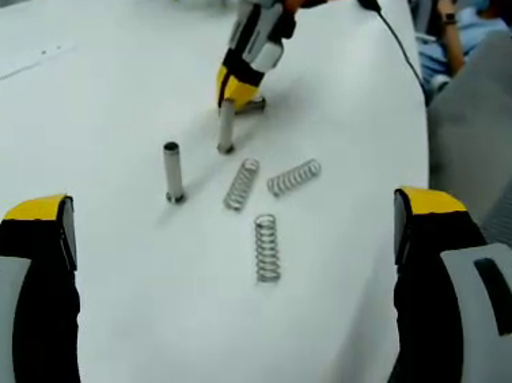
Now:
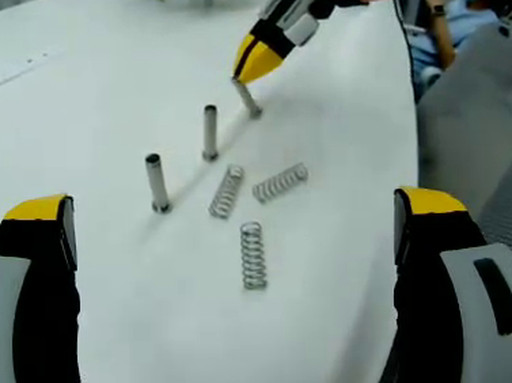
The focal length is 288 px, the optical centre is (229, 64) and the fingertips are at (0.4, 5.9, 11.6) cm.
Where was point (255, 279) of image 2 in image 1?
[269, 271]
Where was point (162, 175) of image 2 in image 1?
[179, 164]
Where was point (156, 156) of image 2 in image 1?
[175, 144]
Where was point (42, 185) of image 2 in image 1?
[50, 177]
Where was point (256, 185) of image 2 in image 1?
[270, 178]
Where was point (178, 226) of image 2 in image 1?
[192, 217]
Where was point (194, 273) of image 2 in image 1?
[207, 265]
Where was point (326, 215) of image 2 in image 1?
[337, 210]
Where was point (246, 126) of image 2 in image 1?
[260, 122]
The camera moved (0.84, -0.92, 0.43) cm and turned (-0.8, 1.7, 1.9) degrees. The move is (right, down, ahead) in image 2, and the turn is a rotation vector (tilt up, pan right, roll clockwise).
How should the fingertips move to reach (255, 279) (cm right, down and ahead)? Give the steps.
Same point in image 1: (269, 271)
Lens distortion: too large to triangulate
Depth ≈ 15.7 cm
Right of the camera ≈ 1.8 cm
Down from the camera ≈ 14.7 cm
From the fingertips = (right, down, depth) - fingertips = (1.8, 14.7, 15.7) - (0.4, 5.9, 11.6) = (1.4, 8.8, 4.1) cm
Would closing now pinch that exact spot? no
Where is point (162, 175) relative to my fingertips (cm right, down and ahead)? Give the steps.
Same point in image 1: (179, 164)
Lens distortion: too large to triangulate
Depth ≈ 19.2 cm
Right of the camera ≈ -4.8 cm
Down from the camera ≈ 8.0 cm
From the fingertips = (right, down, depth) - fingertips = (-4.8, 8.0, 19.2) - (0.4, 5.9, 11.6) = (-5.2, 2.1, 7.6) cm
Would closing now pinch that exact spot? no
